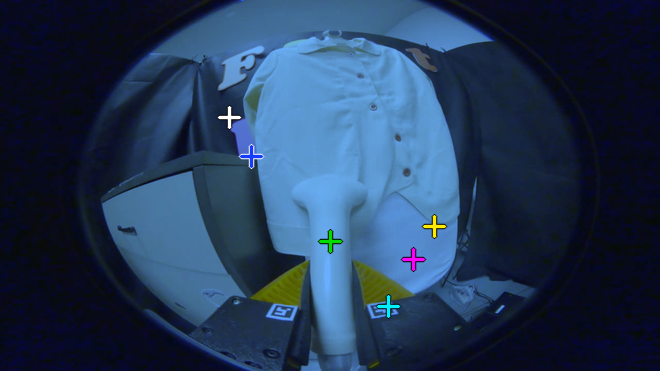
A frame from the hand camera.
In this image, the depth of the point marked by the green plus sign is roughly 129 millimeters.
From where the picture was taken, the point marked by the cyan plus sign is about 62 millimeters away.
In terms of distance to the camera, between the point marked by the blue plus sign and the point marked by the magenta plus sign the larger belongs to the point marked by the blue plus sign.
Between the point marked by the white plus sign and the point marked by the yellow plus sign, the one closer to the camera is the point marked by the yellow plus sign.
